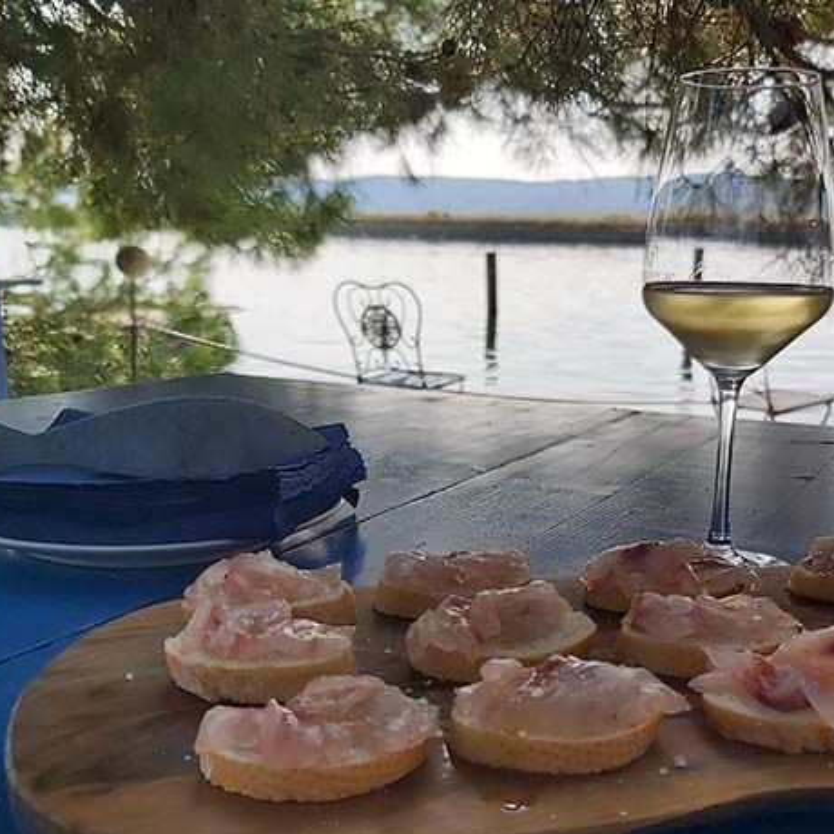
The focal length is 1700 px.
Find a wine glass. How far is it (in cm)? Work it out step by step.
Pixel: (740, 236)
Edges: (718, 555), (751, 69)
Size in pixels = sqrt((751 - 718)**2 + (555 - 69)**2) = 487 px
True size ~ 19.2 cm
Distance from the camera = focal length * true size / size in pixels = 1700 * 19.2 / 487 = 67.0 cm
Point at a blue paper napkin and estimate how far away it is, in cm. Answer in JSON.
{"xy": [151, 501], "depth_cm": 71.8}
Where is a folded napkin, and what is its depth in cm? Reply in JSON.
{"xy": [151, 474], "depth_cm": 75.6}
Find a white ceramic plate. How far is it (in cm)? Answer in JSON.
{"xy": [151, 552], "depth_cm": 71.7}
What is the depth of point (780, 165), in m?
0.68
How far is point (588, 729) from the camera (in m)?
0.51
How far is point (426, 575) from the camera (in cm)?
62.6
